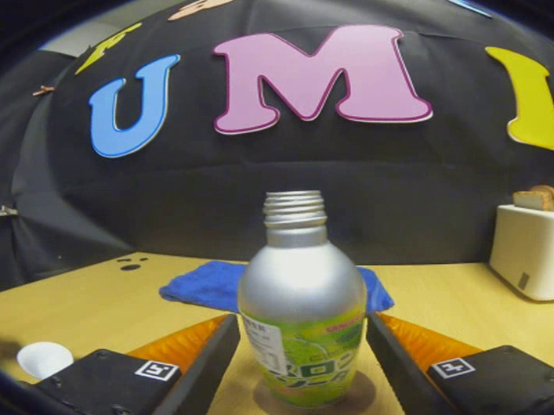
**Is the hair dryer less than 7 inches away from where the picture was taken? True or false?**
No hair dryer in view, so I can't say.

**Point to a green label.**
x=310, y=356

